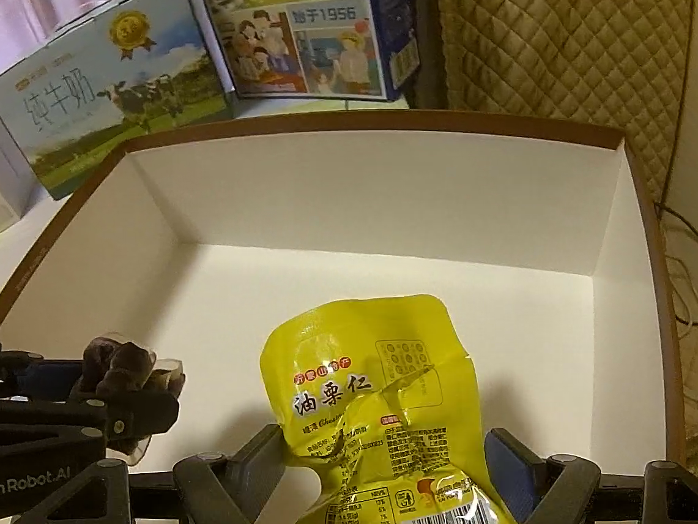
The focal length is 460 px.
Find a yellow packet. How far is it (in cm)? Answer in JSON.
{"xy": [372, 390], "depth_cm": 13.5}
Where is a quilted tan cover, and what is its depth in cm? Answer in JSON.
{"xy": [565, 17], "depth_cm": 46.6}
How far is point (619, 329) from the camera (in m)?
0.20
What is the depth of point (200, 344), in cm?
30.9
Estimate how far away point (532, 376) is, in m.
0.26
